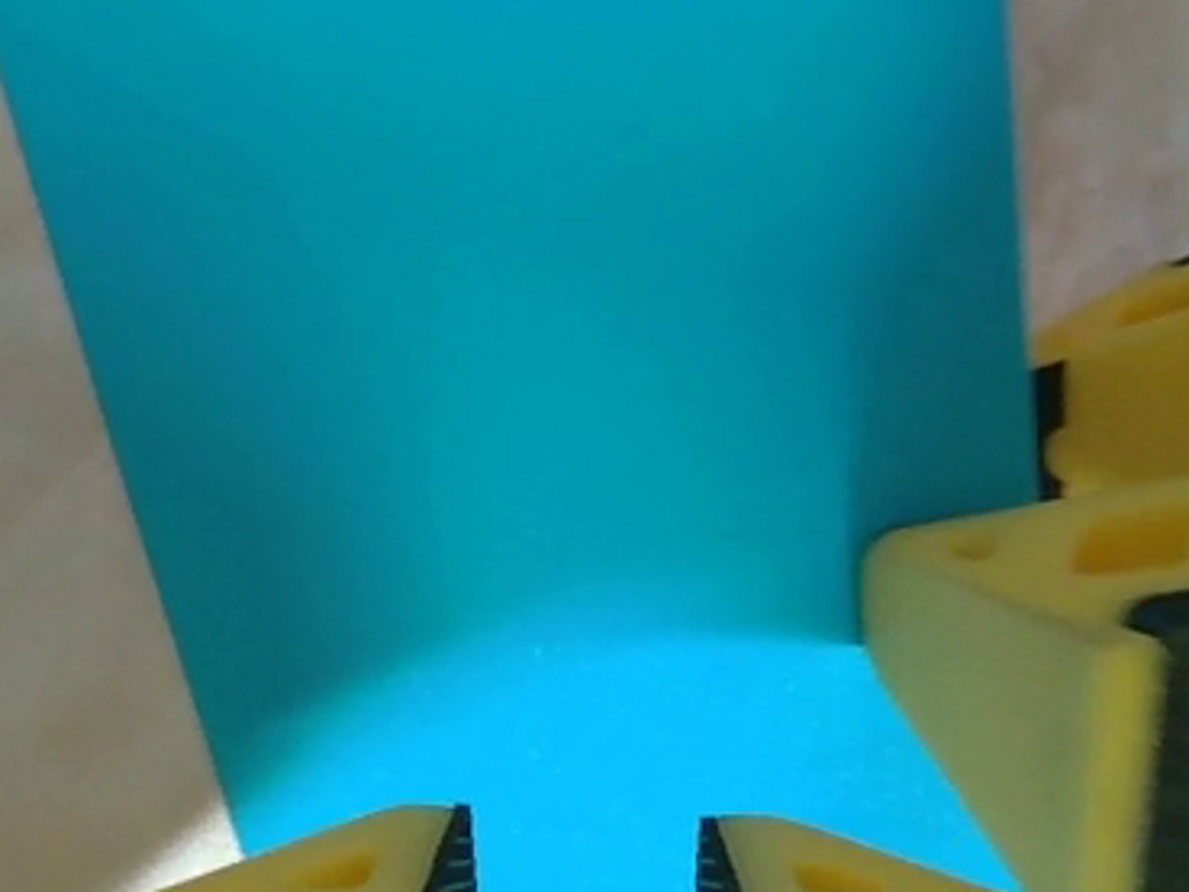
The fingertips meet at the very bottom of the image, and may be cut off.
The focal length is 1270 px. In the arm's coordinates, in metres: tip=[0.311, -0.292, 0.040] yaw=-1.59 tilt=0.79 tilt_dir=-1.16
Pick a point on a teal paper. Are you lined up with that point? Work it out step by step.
Teal paper: at (494, 4)
Going straight down, the gripper lands at: (402, 766)
Gap right in the picture ≈ 0.010 m
Gap up in the picture ≈ 0.065 m
Picture right, in the arm's axes = (cos(yaw), sin(yaw)) = (cos(-1.59), sin(-1.59)) = (-0.019, -1.000)
Picture up, in the arm's axes = (-sin(yaw), cos(yaw)) = (1.000, -0.019)
Move = gap right × picture right + gap up × picture up = 0.010 × (-0.019, -1.000) + 0.065 × (1.000, -0.019) = (0.065, -0.011) m
Target = tip + move = (0.311, -0.292) + (0.065, -0.011) = (0.376, -0.303) m
Distance to move = √(0.065² + (-0.011)²) = 0.066 m
Lined up (within 0.02 m)? 0.066 ≥ 0.02, so no
